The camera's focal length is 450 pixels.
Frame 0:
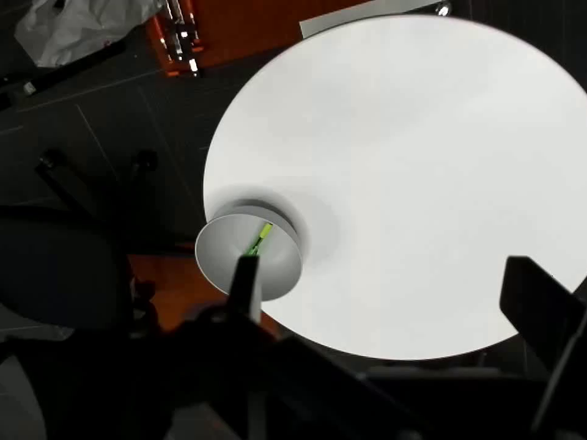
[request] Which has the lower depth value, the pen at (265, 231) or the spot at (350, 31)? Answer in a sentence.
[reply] It looks like the spot at (350, 31) is nearer.
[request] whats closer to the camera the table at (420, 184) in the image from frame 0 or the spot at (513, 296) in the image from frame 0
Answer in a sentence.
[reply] The spot at (513, 296) in the image from frame 0 sits closer.
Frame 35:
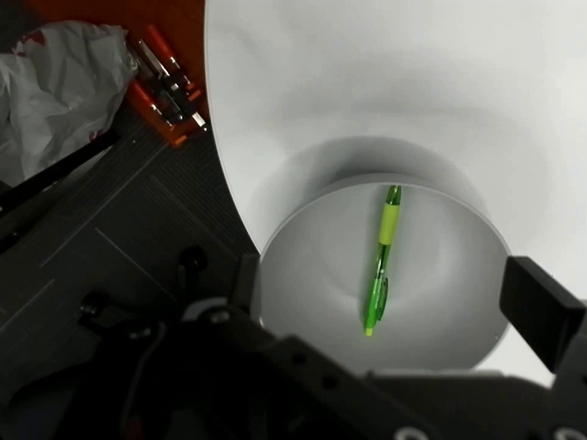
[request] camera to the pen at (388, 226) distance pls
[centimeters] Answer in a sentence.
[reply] I'd say 32.7cm.
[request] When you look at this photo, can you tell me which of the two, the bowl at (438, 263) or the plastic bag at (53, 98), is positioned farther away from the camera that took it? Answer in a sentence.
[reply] The plastic bag is further.
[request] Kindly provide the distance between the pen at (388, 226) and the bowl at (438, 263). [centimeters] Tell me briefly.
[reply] Estimated: 5.2cm.
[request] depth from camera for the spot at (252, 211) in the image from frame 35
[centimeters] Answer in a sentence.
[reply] I'd say 35.0cm.
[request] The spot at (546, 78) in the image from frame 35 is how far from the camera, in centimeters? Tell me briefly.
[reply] Looks like 28.7cm.
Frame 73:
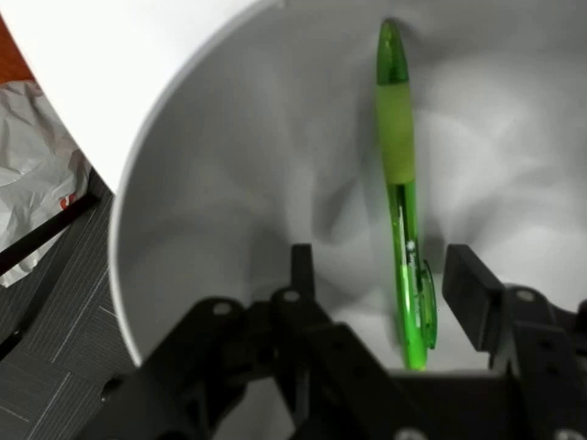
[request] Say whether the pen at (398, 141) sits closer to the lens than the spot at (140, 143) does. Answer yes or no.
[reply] No.
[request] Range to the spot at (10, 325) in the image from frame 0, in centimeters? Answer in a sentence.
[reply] It's roughly 221.7cm from the lens.
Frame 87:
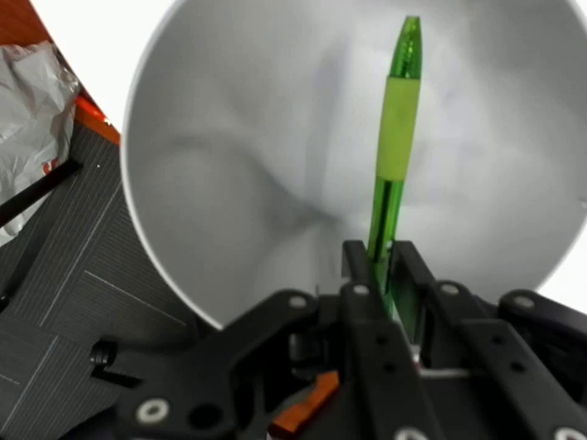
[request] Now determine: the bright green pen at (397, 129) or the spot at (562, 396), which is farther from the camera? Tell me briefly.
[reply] Looks like the bright green pen at (397, 129).
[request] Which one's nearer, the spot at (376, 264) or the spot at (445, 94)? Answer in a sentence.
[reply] The spot at (376, 264) is closer to the camera.
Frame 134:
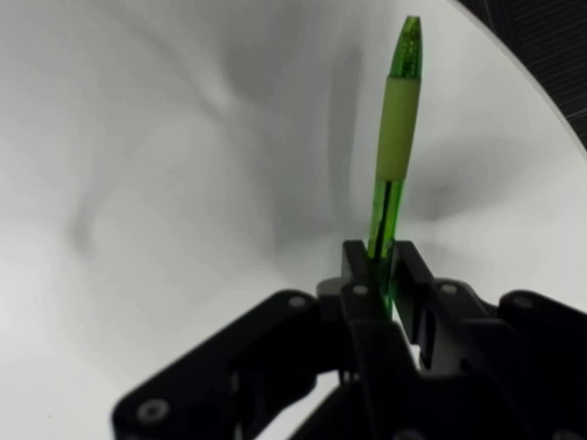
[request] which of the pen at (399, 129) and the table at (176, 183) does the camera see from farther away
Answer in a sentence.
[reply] I think the table.
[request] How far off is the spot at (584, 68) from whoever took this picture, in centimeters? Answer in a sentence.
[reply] The camera is 86.5cm from the spot at (584, 68).
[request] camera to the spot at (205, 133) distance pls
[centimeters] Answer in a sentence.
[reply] Its depth is about 20.2cm.
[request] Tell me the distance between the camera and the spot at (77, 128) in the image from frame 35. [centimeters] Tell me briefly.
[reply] Maybe 92.4cm.
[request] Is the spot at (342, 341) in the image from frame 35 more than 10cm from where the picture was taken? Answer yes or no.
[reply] Yes.
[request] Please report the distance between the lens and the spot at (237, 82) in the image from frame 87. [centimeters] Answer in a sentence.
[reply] The camera is 18.3cm from the spot at (237, 82) in the image from frame 87.
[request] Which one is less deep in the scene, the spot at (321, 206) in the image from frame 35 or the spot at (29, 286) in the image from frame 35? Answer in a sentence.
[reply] The spot at (321, 206) in the image from frame 35 is closer to the camera.
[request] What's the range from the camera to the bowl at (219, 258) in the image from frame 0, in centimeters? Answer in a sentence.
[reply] The depth is 73.8cm.
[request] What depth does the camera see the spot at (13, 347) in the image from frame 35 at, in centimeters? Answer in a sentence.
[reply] Its depth is about 143.1cm.
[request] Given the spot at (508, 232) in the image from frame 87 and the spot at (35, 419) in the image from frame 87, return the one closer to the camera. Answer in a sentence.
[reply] The spot at (508, 232) in the image from frame 87 is closest.
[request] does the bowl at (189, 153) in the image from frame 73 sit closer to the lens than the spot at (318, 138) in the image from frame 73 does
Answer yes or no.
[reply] Yes.
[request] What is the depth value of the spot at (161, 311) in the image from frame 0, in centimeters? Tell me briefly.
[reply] Around 185.5cm.
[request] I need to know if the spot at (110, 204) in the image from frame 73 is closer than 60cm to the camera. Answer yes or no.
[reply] No.
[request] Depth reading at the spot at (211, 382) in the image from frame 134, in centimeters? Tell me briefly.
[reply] Around 9.1cm.
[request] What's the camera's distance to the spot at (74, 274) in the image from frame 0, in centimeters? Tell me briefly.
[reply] Roughly 126.1cm from the viewpoint.
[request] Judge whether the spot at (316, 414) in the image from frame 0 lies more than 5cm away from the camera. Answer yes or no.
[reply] Yes.
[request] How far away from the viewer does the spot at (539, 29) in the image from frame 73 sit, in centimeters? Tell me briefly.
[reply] Somewhere near 11.9cm.
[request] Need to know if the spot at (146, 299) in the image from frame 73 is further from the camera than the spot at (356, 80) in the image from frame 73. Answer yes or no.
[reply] No.
